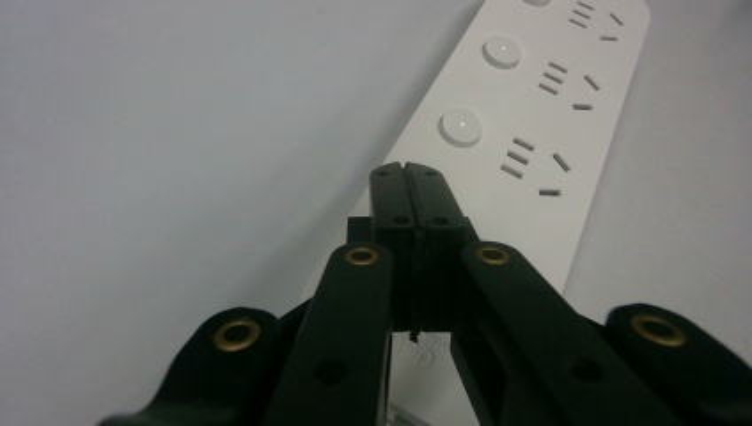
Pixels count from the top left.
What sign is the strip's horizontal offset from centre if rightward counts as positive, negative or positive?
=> Positive.
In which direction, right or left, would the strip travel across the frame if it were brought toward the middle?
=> Left.
